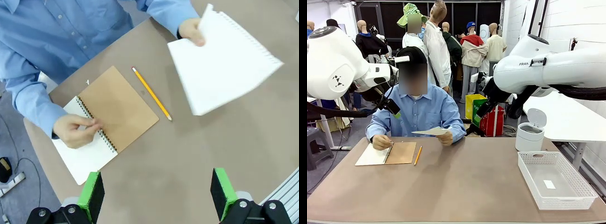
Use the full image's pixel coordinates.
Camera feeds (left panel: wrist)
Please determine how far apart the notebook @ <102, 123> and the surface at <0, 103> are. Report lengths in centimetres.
191.6 centimetres
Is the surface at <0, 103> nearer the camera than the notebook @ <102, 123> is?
no
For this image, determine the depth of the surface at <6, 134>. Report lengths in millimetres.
1648 millimetres
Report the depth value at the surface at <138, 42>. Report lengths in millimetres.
559 millimetres
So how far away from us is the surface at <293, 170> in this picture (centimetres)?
40.7 centimetres
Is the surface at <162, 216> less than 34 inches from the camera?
yes
